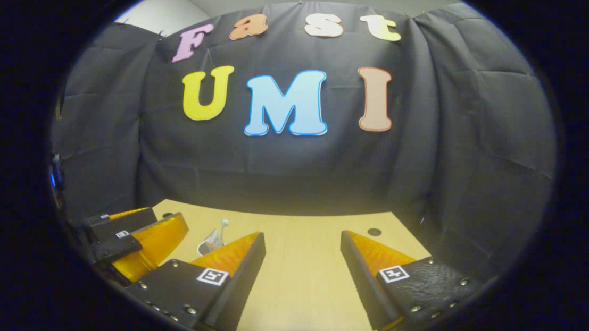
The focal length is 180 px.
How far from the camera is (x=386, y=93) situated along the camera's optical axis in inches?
23.44

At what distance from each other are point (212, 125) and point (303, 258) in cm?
71.2

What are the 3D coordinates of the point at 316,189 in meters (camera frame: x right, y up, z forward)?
(0.092, -0.115, 0.710)

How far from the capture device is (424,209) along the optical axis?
2.189 ft

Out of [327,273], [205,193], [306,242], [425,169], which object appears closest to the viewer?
[327,273]

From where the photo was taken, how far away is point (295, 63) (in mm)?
628

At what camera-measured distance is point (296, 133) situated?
2.221 feet

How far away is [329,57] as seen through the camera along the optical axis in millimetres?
600

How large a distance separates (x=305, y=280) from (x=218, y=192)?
1.991ft

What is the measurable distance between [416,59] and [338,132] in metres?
0.616

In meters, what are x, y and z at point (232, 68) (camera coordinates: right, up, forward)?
(-0.310, 0.526, 0.659)

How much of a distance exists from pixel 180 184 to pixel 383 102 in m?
1.090

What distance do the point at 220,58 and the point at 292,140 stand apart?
0.641 meters

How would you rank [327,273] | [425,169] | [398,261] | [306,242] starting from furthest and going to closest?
1. [425,169]
2. [306,242]
3. [327,273]
4. [398,261]

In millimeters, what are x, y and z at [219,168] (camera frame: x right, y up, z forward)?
(-349, -19, 739)

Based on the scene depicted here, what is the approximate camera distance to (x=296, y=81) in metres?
0.640

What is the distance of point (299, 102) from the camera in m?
0.654

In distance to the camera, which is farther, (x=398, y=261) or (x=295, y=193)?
(x=295, y=193)

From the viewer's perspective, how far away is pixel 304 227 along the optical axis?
23.06 inches

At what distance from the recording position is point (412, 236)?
1.472 feet

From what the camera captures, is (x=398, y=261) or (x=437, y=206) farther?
(x=437, y=206)

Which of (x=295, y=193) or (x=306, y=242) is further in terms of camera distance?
(x=295, y=193)

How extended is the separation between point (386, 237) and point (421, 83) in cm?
76.9
